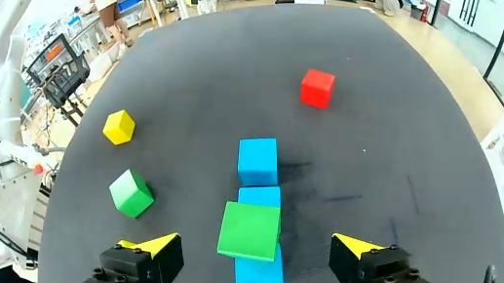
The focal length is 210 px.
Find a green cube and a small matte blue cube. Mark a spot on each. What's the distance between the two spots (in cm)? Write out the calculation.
Green cube: at (250, 227), depth: about 10.4 cm
Small matte blue cube: at (255, 152), depth: about 16.3 cm
Offset in the image plane: about 4.3 cm
Depth offset = 16.3 - 10.4 = 5.9 cm
Total distance = sqrt(offset in the image plane^2 + depth offset^2) = sqrt(4.3^2 + 5.9^2) = 7.3 cm
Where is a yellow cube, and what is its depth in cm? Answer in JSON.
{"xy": [119, 127], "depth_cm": 20.4}
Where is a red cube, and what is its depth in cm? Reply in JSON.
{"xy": [317, 86], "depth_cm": 20.0}
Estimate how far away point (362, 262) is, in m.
0.067
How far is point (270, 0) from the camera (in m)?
2.548
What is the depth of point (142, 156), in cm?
21.1
